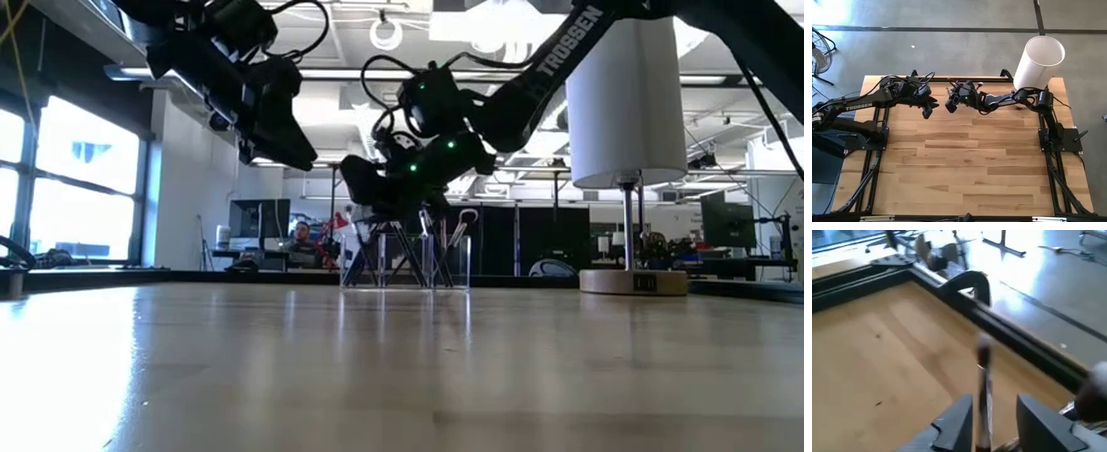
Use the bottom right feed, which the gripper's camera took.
What's the planar correction from the current tool axis to the black rail @ x=882, y=273? Tell me briefly. -> Approximately 171 millimetres left and 55 millimetres up.
how far ahead along the gripper direction is the black rail @ x=882, y=273
Tell me briefly. -> Estimated 340 millimetres.
